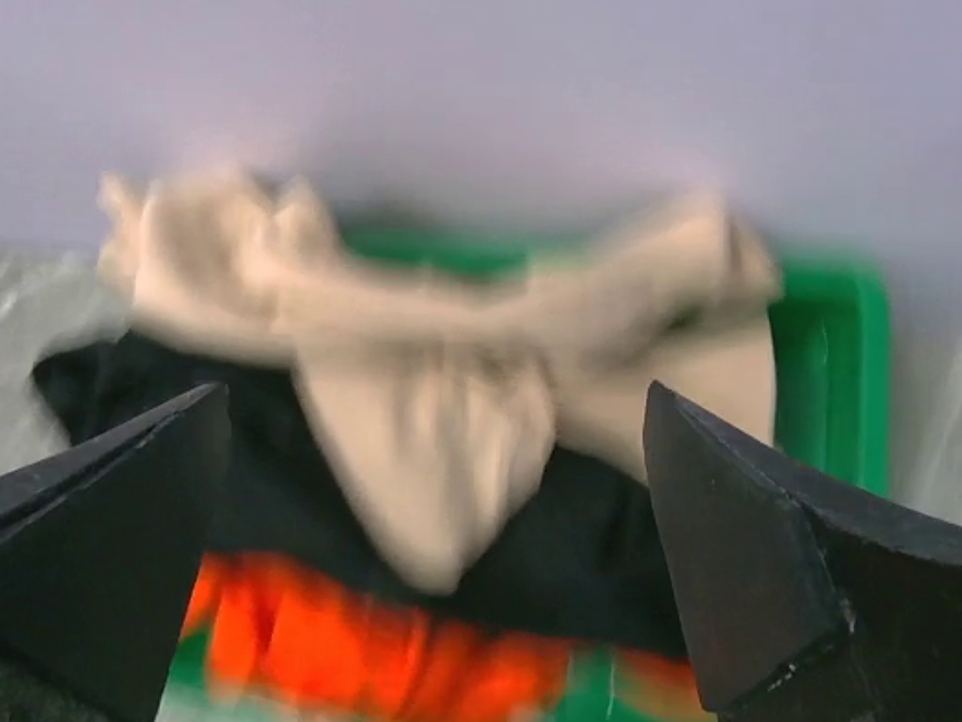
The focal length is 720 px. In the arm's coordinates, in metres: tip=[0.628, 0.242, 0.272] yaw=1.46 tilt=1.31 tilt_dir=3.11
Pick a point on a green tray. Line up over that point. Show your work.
Green tray: pixel (830, 318)
Going straight down, the gripper lands at: (580, 524)
Gap right in the picture ≈ 0.117 m
Gap up in the picture ≈ 0.086 m
Picture right, in the arm's axes = (cos(yaw), sin(yaw)) = (cos(1.46), sin(1.46)) = (0.111, 0.994)
Picture up, in the arm's axes = (-sin(yaw), cos(yaw)) = (-0.994, 0.111)
Move = gap right * picture right + gap up * picture up = 0.117 * (0.111, 0.994) + 0.086 * (-0.994, 0.111) = (-0.072, 0.126) m
Goal = tip + move = (0.628, 0.242) + (-0.072, 0.126) = (0.556, 0.368) m
Length of the move = sqrt((-0.072)^2 + 0.126^2) = 0.145 m
Lined up before the move (within 0.02 m)? 0.145 >= 0.02, so no
